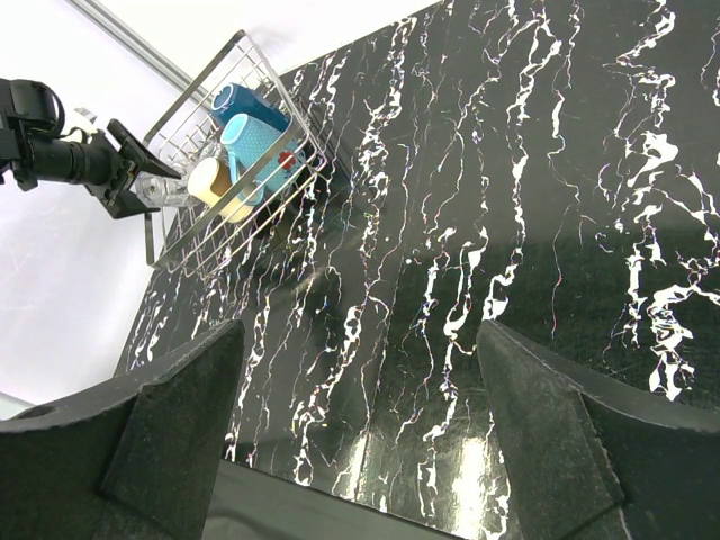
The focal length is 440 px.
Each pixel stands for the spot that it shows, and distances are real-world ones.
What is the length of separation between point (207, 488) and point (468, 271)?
0.374 metres

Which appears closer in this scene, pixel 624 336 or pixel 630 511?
pixel 630 511

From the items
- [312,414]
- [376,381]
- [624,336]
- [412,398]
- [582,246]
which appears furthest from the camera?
[312,414]

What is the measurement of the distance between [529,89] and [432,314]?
283mm

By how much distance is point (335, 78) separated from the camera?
758 mm

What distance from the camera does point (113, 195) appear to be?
0.641 metres

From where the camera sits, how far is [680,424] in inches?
2.52

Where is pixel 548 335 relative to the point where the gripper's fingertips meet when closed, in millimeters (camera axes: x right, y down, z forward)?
(161, 33, 232)

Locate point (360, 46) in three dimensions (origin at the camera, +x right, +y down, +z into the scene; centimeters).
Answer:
(-0.7, -39.3, 75.4)

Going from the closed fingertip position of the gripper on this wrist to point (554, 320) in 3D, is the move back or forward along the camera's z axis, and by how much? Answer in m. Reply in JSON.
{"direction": "forward", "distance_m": 0.234}

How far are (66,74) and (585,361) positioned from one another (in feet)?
3.211

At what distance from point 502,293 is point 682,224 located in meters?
0.155

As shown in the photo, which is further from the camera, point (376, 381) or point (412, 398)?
point (376, 381)

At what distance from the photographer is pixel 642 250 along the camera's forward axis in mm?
363

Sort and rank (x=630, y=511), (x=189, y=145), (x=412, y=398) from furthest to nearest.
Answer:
(x=189, y=145), (x=412, y=398), (x=630, y=511)

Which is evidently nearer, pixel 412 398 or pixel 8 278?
pixel 412 398

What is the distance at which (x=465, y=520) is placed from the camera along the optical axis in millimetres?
361

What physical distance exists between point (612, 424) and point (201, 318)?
0.700 meters

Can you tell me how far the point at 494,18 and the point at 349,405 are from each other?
531 millimetres

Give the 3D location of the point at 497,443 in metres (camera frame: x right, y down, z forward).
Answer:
(0.112, 0.143, 0.370)

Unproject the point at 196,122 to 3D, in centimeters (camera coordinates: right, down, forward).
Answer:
(-39.3, -35.7, 102.3)

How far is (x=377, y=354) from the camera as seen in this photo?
18.84 inches

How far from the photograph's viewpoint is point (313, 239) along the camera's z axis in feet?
2.031

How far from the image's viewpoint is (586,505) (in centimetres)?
8.0

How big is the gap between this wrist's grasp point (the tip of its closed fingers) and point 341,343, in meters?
0.370

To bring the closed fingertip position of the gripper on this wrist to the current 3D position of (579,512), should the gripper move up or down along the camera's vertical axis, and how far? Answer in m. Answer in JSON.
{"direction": "down", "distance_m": 0.025}

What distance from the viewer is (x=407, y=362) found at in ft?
1.485
